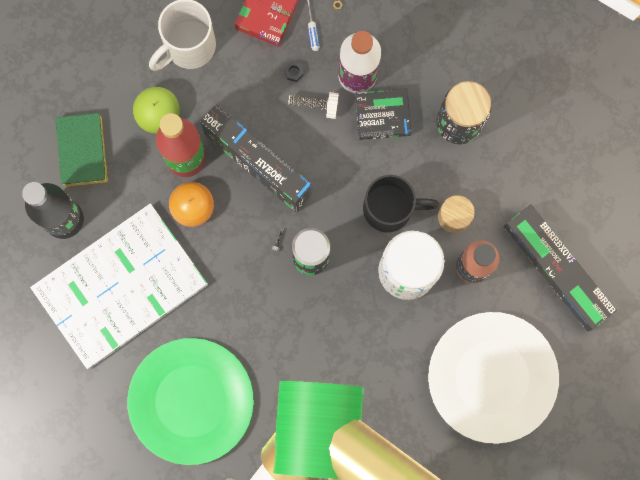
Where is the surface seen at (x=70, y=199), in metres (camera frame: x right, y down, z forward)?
(-0.352, -0.057, 1.990)

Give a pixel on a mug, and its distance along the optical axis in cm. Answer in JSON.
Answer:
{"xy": [184, 34], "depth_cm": 212.7}

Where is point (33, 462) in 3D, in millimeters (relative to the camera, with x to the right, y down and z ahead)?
(-416, 323, 2044)

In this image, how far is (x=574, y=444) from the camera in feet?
6.739

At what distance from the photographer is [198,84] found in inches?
83.50

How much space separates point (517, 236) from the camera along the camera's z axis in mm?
2056

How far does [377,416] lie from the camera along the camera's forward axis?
2057 mm

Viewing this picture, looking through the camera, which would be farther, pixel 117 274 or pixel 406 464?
pixel 117 274

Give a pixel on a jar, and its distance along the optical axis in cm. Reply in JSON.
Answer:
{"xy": [411, 265], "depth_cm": 194.0}

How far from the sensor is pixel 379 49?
1992 millimetres

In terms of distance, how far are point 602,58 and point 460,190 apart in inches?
11.71

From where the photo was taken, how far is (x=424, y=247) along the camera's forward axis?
1.944m

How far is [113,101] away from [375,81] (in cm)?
39.5

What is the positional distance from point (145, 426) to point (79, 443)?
101 millimetres

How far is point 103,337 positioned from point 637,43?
0.913 meters

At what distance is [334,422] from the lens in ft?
5.528

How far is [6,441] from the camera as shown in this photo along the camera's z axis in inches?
80.62

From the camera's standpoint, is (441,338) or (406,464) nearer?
(406,464)
